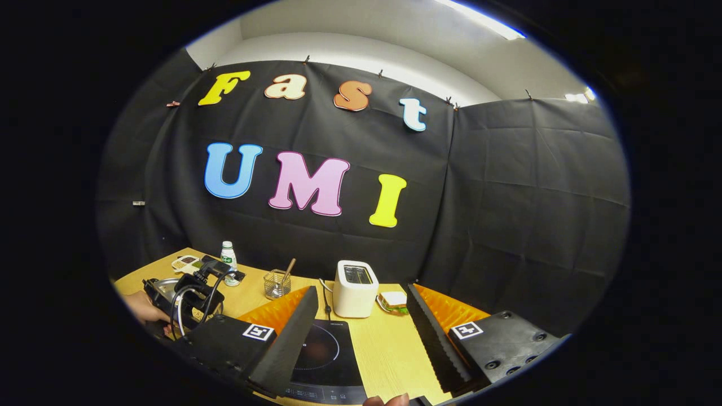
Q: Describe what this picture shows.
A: A fisheye view shows a gripper's two jaws over a wooden table with kitchen items, in front of a black cloth decorated with large colourful letters.
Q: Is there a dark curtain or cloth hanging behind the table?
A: Yes, a black one.
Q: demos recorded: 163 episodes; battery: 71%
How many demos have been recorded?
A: 163 episodes have been recorded.
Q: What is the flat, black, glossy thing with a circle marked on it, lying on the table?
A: An induction cooktop.
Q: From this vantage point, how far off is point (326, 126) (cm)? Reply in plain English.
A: Point (326, 126) sits about 86.5 centimeters away.
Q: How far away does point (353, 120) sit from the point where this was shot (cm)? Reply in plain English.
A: The depth is 89.7 centimeters.
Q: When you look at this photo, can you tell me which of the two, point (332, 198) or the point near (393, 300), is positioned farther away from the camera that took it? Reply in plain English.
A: It would be point (332, 198).
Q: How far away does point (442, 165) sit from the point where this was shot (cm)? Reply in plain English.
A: Roughly 104.8 centimeters.
